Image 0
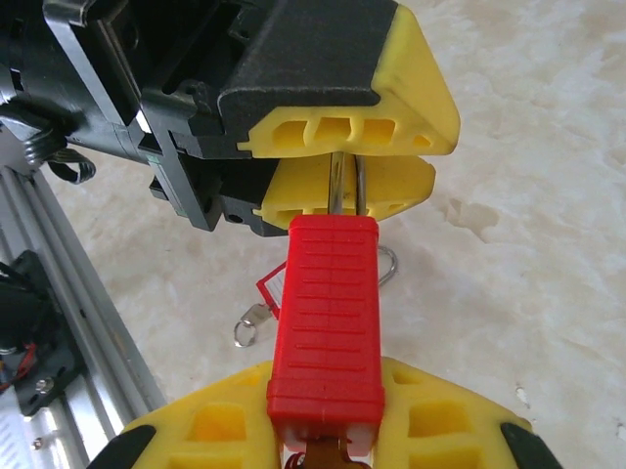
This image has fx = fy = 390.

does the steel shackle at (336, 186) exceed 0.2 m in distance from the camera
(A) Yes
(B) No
(B) No
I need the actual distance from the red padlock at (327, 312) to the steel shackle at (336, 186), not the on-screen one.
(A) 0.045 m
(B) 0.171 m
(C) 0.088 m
(A) 0.045 m
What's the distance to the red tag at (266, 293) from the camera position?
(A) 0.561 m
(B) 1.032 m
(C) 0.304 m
(C) 0.304 m
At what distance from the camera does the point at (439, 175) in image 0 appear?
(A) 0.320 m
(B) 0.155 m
(A) 0.320 m
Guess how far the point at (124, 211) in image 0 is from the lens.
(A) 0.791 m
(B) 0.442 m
(B) 0.442 m
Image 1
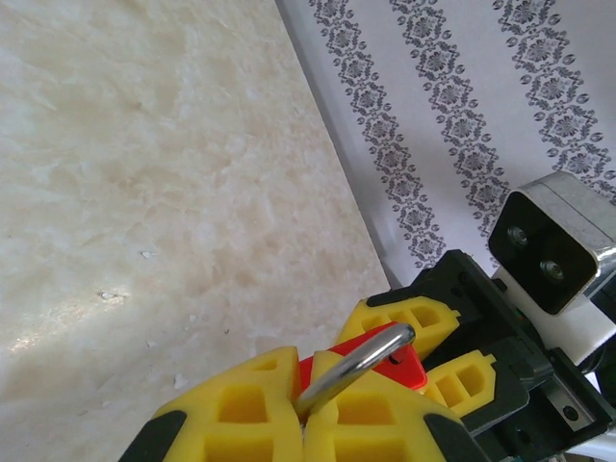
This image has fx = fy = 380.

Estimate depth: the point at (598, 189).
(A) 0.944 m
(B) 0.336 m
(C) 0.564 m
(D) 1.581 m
(C) 0.564 m
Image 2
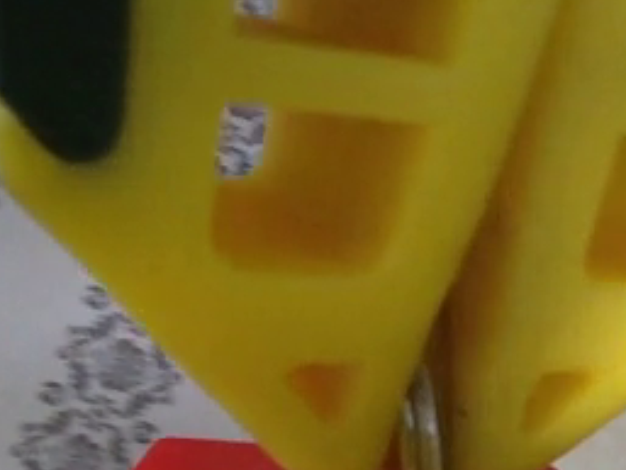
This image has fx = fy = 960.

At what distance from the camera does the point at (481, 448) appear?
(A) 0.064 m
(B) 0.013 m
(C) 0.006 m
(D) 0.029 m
(A) 0.064 m
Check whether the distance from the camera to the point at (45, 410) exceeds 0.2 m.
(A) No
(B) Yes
(B) Yes
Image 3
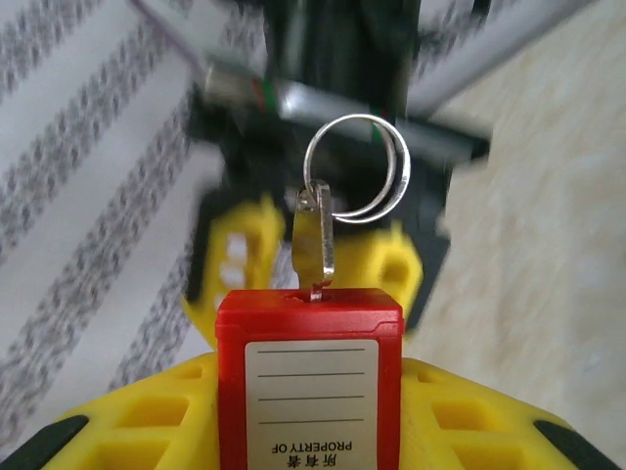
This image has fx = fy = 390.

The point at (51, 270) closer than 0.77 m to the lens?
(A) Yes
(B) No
(A) Yes
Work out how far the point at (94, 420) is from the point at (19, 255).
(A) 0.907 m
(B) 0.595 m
(B) 0.595 m
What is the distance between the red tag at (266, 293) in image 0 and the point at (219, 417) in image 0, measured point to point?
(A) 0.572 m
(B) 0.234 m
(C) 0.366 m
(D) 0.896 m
(B) 0.234 m
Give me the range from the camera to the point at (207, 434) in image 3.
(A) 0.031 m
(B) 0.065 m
(B) 0.065 m
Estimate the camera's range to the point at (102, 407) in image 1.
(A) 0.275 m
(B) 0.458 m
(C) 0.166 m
(A) 0.275 m
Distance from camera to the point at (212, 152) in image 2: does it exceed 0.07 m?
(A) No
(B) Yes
(A) No
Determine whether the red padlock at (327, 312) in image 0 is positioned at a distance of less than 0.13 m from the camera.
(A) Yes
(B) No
(A) Yes
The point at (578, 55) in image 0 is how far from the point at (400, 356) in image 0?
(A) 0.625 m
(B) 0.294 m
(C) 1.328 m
(B) 0.294 m
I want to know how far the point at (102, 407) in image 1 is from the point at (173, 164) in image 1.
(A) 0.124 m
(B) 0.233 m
(B) 0.233 m
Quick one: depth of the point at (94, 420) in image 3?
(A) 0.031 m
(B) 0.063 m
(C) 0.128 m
(B) 0.063 m
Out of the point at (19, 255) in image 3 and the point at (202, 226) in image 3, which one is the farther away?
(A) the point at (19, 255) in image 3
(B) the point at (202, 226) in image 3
(A) the point at (19, 255) in image 3
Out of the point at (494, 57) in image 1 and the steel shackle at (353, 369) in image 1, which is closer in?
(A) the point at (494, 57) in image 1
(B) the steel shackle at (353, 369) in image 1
(B) the steel shackle at (353, 369) in image 1
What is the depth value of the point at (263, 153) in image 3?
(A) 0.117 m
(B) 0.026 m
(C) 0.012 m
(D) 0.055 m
(A) 0.117 m
